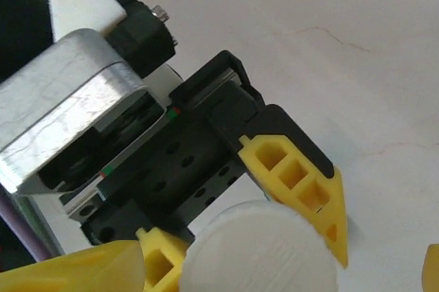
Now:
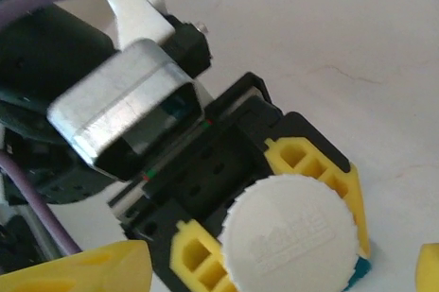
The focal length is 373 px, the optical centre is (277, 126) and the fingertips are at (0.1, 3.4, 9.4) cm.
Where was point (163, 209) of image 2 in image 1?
[121, 212]
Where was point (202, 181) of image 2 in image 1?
[168, 176]
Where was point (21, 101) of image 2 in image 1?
out of view
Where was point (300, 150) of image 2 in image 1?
[279, 150]
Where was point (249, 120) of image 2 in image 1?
[222, 112]
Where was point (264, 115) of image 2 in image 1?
[240, 107]
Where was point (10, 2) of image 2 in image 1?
out of view
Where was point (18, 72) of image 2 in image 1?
out of view
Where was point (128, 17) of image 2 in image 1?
out of view
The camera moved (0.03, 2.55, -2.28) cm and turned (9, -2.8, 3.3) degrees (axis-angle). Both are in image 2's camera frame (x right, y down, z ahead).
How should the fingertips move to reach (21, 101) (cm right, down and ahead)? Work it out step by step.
Match in image 1: out of view, so can't triangulate
Depth by eye ≈ 18.5 cm
Right of the camera ≈ -12.9 cm
Down from the camera ≈ -1.3 cm
Offset = (right, down, depth) − fingertips = (-12.9, -1.3, 18.5) − (0.1, 3.4, 9.4) = (-13.0, -4.7, 9.1) cm
Between the fingers? no
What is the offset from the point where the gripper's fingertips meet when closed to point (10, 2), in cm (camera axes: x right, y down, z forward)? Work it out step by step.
Match in image 1: out of view, so can't triangulate
Depth by eye ≈ 13.9 cm
Right of the camera ≈ -10.1 cm
Down from the camera ≈ -4.7 cm
Offset = (right, down, depth) − fingertips = (-10.1, -4.7, 13.9) − (0.1, 3.4, 9.4) = (-10.2, -8.1, 4.5) cm
Between the fingers? no
